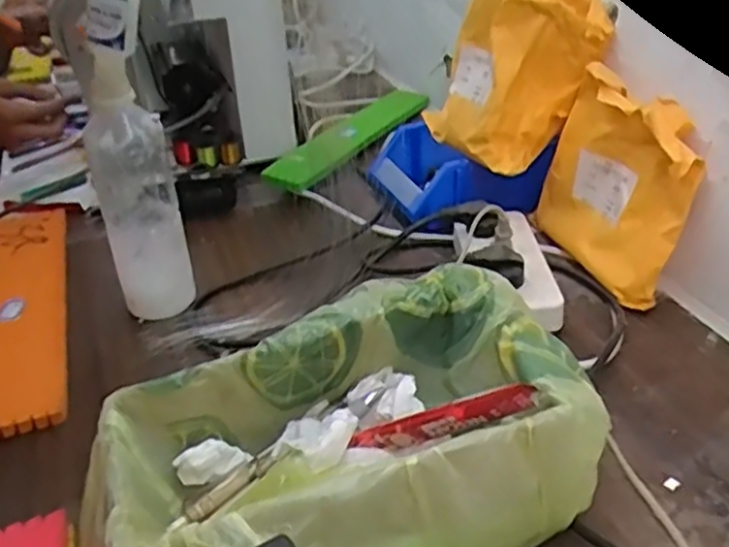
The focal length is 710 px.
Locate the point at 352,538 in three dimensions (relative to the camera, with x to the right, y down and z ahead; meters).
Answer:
(-0.006, 0.129, 0.344)

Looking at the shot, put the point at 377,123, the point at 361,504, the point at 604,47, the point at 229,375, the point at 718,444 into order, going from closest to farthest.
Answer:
the point at 361,504 < the point at 229,375 < the point at 718,444 < the point at 604,47 < the point at 377,123

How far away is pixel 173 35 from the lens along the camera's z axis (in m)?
0.94

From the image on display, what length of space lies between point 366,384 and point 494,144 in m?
0.31

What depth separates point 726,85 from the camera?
0.53 meters

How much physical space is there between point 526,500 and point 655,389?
0.21 metres

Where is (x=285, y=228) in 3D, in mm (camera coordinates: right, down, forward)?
(-85, -49, 760)

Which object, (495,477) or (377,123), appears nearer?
(495,477)

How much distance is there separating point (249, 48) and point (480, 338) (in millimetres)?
479

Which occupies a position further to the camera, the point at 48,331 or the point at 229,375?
the point at 48,331

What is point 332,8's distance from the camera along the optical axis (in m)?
1.28

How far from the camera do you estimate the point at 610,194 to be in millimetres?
626

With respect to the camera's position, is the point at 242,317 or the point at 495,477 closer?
the point at 495,477

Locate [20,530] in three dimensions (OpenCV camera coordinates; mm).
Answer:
(-204, 152, 419)

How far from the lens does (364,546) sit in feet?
1.14

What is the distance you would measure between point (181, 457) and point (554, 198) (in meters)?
0.45

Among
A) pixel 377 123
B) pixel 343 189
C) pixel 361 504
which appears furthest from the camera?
pixel 377 123

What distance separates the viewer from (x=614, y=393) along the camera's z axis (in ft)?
1.74

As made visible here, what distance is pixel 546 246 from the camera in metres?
0.68

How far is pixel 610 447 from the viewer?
48.1 centimetres

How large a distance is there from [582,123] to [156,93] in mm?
499

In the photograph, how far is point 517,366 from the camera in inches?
16.06

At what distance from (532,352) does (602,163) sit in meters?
0.29
